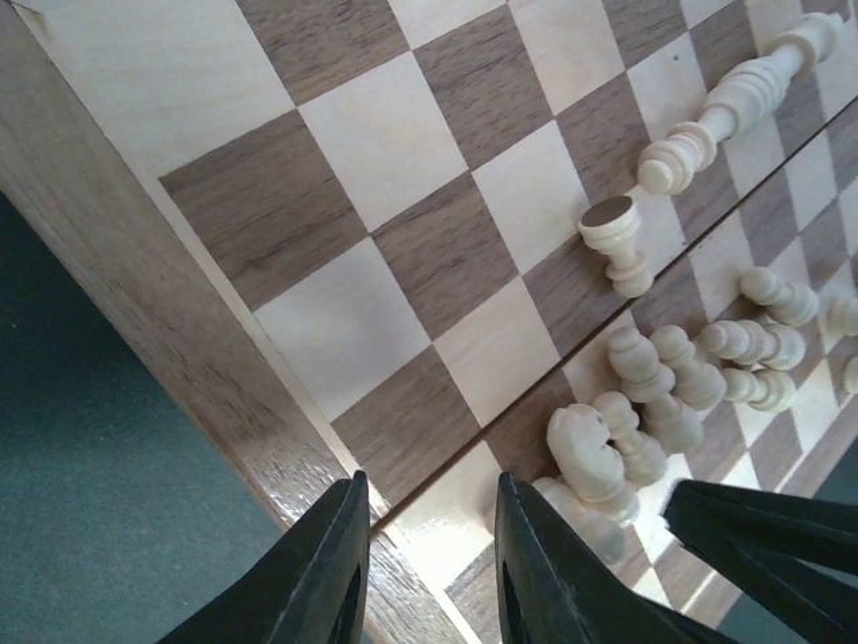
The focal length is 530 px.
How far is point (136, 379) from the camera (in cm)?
11.9
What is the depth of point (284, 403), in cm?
11.2
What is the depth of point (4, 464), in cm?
10.9
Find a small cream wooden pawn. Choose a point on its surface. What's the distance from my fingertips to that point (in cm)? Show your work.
Where the fingertips would meet: at (434, 507), depth ≈ 9.6 cm
Small cream wooden pawn: at (701, 388), depth ≈ 16.1 cm
Forward = object depth - fingertip depth = 16.1 - 9.6 = 6.5 cm
Right of the fingertips ≈ 8.2 cm
Down from the fingertips ≈ -1.4 cm
Distance = √(forward² + right² + down²) = √(6.5² + 8.2² + (-1.4)²) = 10.6 cm
